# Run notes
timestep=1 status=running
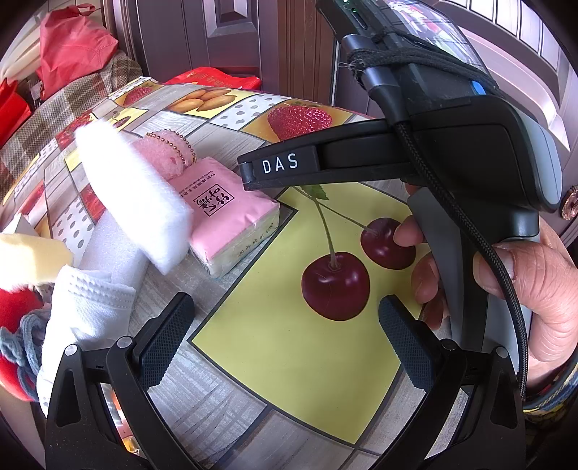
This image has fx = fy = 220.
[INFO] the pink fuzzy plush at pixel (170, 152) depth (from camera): 119 mm
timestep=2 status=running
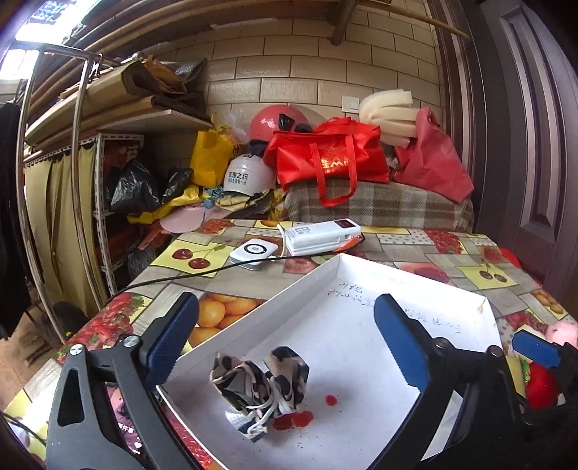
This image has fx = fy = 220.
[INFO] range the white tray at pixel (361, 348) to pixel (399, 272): 135 mm
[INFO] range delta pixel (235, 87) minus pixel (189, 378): 756 mm
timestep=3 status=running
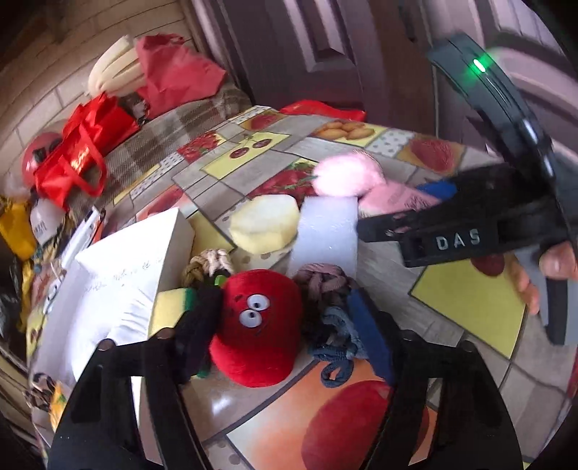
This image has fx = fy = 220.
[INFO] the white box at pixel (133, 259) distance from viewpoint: 254 mm
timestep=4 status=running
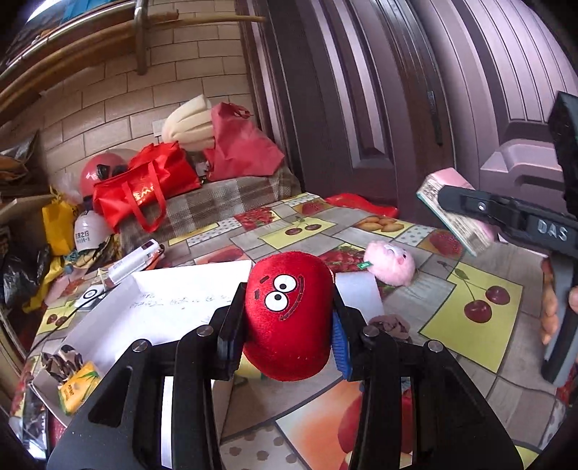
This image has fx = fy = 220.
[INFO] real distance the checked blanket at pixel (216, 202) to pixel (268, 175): 214 mm
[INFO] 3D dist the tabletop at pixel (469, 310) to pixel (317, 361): 215 mm
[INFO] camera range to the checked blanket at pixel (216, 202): 779 mm
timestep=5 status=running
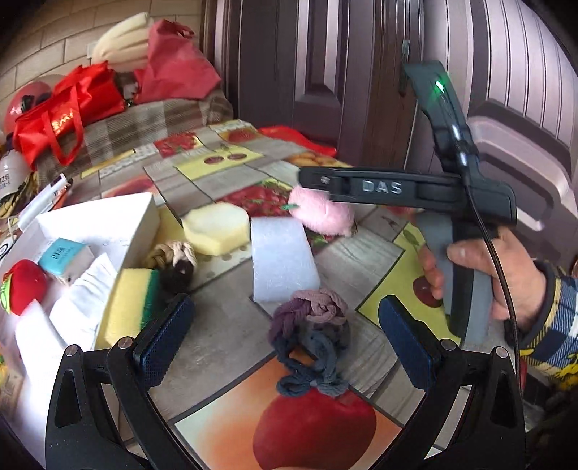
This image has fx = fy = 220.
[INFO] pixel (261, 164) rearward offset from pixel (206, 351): 250 mm
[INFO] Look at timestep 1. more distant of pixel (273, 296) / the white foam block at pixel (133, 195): pixel (273, 296)
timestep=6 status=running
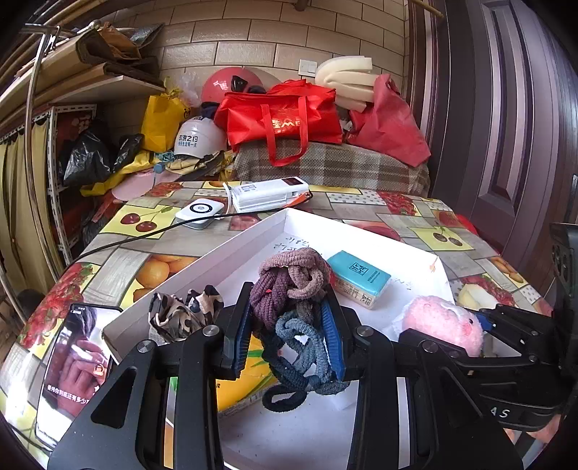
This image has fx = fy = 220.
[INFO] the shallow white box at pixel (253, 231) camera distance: 274 mm
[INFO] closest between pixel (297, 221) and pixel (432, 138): pixel (297, 221)
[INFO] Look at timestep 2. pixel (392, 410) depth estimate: 123 mm
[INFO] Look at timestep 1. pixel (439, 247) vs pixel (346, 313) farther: pixel (346, 313)
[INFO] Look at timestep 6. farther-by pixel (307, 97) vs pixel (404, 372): 543 mm
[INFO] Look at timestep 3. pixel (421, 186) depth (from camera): 175 mm
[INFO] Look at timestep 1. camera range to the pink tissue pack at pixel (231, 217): 110 mm
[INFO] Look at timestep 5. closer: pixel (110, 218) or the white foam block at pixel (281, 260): the white foam block at pixel (281, 260)
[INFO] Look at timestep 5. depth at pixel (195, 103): 583 mm
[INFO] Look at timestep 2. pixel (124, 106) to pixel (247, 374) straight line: 782 mm
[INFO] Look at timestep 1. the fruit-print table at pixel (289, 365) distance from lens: 94 mm
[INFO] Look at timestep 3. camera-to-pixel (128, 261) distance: 256 mm
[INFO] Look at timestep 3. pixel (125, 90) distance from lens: 504 mm
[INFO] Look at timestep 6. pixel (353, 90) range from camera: 662 mm
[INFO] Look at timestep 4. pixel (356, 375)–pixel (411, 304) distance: 200 mm
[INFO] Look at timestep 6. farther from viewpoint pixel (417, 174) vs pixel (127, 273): pixel (417, 174)
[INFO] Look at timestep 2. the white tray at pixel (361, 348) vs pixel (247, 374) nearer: pixel (247, 374)
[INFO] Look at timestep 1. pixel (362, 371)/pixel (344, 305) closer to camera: pixel (362, 371)
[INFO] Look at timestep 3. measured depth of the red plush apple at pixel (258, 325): 97 mm
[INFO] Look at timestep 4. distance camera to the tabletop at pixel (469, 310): 177 mm
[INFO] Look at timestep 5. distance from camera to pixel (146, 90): 503 mm
